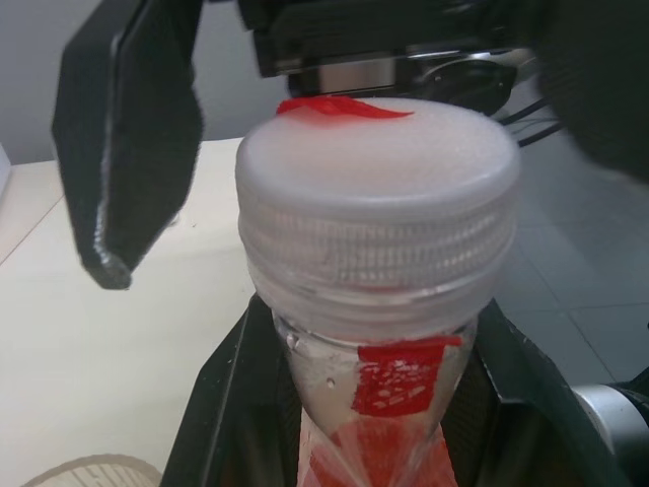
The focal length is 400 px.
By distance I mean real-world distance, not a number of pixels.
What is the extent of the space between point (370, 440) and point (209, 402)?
0.026 metres

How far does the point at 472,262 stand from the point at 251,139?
0.037 metres

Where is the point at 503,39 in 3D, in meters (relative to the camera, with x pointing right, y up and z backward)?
(0.038, 0.044, -0.085)

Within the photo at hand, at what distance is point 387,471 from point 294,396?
0.021 metres

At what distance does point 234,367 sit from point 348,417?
1.9cm

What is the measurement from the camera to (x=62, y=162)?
62 mm

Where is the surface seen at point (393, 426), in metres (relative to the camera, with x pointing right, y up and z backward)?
(0.011, -0.028, -0.061)

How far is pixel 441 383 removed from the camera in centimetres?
5.9

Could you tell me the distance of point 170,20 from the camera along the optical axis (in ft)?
0.236

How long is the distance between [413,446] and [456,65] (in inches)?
3.77

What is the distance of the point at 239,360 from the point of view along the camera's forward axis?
0.062 meters

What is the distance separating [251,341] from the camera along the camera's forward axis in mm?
64

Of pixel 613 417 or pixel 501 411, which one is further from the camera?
pixel 613 417

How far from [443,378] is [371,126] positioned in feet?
0.129

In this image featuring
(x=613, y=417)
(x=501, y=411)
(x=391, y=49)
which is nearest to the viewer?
(x=501, y=411)

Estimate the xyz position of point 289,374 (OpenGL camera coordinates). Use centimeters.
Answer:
(-0.6, -2.1, -6.4)

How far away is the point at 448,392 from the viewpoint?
0.202ft

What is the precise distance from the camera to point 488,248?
0.053 metres

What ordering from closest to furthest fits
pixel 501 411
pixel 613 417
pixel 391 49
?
1. pixel 501 411
2. pixel 391 49
3. pixel 613 417

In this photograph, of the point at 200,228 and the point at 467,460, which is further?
the point at 200,228

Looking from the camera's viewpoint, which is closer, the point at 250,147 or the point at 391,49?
the point at 250,147

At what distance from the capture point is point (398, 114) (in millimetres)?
64

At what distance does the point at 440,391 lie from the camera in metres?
0.060
